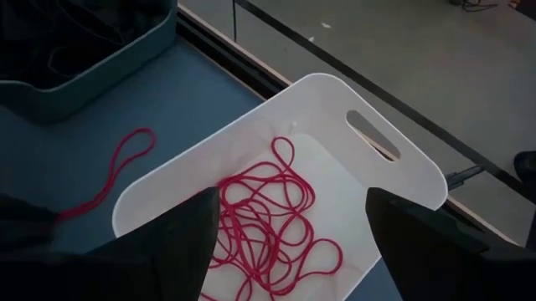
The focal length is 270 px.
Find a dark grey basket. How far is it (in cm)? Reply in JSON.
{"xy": [43, 105], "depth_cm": 23.5}
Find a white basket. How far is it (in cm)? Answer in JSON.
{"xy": [339, 163], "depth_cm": 27.5}
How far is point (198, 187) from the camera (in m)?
0.23
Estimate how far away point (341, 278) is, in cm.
22.6
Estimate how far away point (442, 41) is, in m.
1.76
